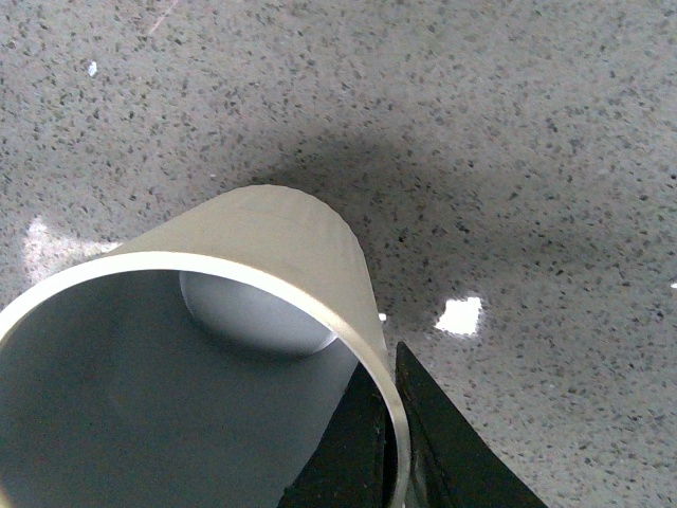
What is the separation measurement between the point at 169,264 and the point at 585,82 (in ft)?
0.517

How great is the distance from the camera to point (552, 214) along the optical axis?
16.0cm

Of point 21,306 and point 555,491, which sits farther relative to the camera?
point 555,491

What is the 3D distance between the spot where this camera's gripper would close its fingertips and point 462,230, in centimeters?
8.3

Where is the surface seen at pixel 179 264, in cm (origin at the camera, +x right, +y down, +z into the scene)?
(-2.5, 0.1, 6.5)

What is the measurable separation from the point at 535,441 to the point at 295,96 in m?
0.173

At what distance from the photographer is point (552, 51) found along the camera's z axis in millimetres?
150

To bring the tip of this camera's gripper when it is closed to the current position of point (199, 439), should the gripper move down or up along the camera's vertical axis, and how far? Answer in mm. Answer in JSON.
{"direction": "down", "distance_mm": 30}

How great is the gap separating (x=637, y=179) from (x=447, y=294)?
81 millimetres

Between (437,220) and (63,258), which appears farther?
(63,258)

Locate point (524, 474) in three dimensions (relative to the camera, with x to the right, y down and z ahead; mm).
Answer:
(80, 93, 181)

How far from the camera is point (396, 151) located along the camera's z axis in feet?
0.534

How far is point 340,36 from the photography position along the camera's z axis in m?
0.158

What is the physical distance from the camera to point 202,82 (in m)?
0.166

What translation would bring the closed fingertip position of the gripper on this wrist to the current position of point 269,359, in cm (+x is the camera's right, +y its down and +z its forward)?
(-3.6, 1.8, 6.8)

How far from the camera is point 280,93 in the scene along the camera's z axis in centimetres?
16.4

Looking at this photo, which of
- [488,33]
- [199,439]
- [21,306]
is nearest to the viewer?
[21,306]

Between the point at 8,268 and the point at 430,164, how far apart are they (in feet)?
0.636

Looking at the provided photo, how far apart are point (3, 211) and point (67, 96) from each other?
0.061 meters

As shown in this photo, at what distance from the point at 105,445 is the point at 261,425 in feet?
0.152

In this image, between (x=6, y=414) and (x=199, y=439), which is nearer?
(x=6, y=414)

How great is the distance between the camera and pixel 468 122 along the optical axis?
15.8 centimetres

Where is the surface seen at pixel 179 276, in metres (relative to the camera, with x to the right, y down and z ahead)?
(-0.060, 0.007, 0.158)

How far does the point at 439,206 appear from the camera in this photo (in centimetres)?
16.4

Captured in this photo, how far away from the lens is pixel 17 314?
0.216ft

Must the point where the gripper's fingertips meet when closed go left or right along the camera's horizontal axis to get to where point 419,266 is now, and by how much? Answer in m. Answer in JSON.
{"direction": "right", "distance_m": 0.024}

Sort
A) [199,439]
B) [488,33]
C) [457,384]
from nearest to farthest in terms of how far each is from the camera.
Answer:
[199,439]
[488,33]
[457,384]
